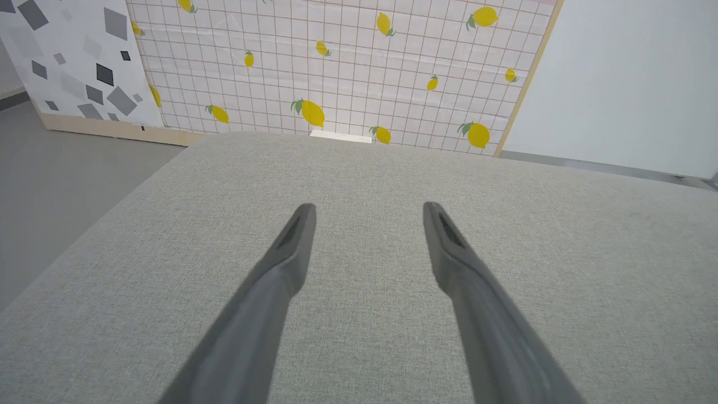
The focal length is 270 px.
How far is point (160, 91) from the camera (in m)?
0.963
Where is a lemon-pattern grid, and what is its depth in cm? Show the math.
Location: (400, 72)
Edge pixels: (147, 77), (525, 77)
Size in pixels = 525 - 147 = 378 px
Actual size ≈ 127.5 cm
Distance from the camera = focal length × actual size / size in pixels = 270 × 127.5 / 378 = 91.1 cm
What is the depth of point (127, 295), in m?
0.218
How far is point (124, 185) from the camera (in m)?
0.913
